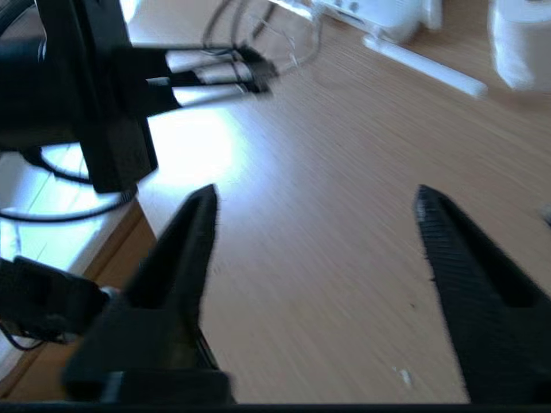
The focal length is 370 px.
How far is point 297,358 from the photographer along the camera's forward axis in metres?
0.406

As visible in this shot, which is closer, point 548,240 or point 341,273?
point 548,240

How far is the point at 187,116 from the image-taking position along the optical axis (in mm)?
672

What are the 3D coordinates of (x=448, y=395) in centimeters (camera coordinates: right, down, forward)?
(14.9, 16.2, 30.9)

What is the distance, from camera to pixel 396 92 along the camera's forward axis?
1.386 feet

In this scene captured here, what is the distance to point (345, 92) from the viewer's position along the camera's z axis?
465mm

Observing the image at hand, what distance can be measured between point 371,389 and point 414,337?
0.067m

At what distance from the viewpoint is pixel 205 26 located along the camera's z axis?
2.352 ft

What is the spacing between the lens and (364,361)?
0.362m

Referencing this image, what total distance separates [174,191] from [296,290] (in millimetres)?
308

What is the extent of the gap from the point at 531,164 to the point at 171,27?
2.479 ft

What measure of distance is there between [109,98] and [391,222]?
0.289 meters

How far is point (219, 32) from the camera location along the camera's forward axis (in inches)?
26.40

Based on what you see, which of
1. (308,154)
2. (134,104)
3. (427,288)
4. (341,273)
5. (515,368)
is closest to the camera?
(515,368)

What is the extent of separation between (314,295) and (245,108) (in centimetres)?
30.9

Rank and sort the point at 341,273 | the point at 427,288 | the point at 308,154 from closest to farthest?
the point at 427,288 → the point at 341,273 → the point at 308,154

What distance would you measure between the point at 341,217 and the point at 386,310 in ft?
0.369

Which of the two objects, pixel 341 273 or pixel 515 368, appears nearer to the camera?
pixel 515 368

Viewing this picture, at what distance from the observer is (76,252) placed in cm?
102.6

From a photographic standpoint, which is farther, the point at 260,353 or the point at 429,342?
the point at 260,353

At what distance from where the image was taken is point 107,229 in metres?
1.026

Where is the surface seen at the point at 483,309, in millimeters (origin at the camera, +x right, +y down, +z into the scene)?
(45, 22, 78)

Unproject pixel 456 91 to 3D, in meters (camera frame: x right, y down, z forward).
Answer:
(0.190, -0.121, 0.380)
